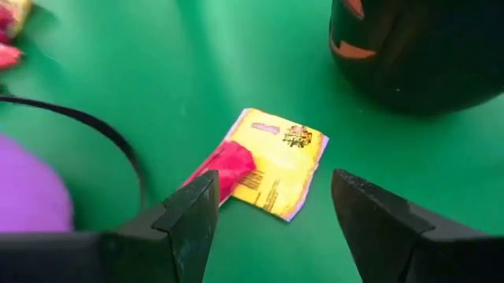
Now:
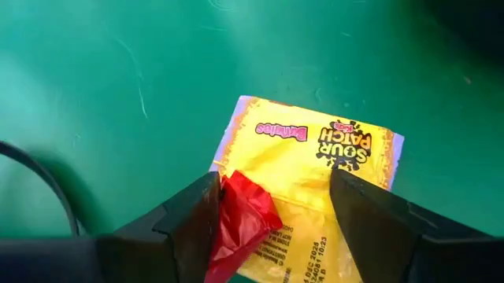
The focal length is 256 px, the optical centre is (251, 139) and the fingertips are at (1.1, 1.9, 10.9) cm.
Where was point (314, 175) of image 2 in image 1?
[279, 149]
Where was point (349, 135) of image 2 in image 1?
[300, 132]
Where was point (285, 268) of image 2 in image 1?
[258, 192]
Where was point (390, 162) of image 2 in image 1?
[320, 147]
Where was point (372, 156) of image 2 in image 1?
[311, 143]
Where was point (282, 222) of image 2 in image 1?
[257, 168]
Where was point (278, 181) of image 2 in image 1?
[259, 150]
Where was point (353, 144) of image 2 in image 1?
[301, 136]
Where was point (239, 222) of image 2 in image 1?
[232, 167]
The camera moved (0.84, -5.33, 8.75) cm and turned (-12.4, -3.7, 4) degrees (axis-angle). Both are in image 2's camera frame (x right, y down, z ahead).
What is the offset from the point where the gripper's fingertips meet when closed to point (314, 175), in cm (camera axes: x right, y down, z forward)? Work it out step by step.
In image 1: (279, 149)
Lens distortion: small
With the camera's turn undone = (279, 149) rotated by (12.4, 3.7, -4) degrees = (295, 90)
Disparity in y = 90 - 175 = -85 px
Pixels from centre = 90 - 139 = -49 px
Depth = (focal length * move down - pixels from centre * move ahead) / disparity = (256 * (-5.33) - (-49) * 8.75) / (-85) = (-1364.48 - (-428.75)) / (-85) = -935.73 / (-85) = 11.0 cm
Right of the camera = (x - centre x) * depth / focal length = (314 - 251) * 11.0 / 256 = 2.7 cm
Down from the camera = (y - centre y) * depth / focal length = (175 - 139) * 11.0 / 256 = 1.5 cm
Offset = (right, down, depth) - fingertips = (2.7, 1.5, 11.0) - (1.1, 1.9, 10.9) = (1.6, -0.4, 0.1) cm
Is that point where the fingertips would close? yes
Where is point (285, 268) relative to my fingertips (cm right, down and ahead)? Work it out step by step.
In image 1: (258, 192)
Lens distortion: small
With the camera's turn undone = (258, 192) rotated by (12.4, 3.7, -4) degrees = (276, 135)
Disparity in y = 135 - 268 = -133 px
Pixels from centre = 135 - 139 = -4 px
Depth = (focal length * move down - pixels from centre * move ahead) / disparity = (256 * (-5.33) - (-4) * 8.75) / (-133) = (-1364.48 - (-35)) / (-133) = -1329.48 / (-133) = 10.0 cm
Right of the camera = (x - centre x) * depth / focal length = (285 - 251) * 10.0 / 256 = 1.3 cm
Down from the camera = (y - centre y) * depth / focal length = (268 - 139) * 10.0 / 256 = 5.0 cm
Offset = (right, down, depth) - fingertips = (1.3, 5.0, 10.0) - (1.1, 1.9, 10.9) = (0.2, 3.1, -0.9) cm
Is that point where the fingertips would close? no
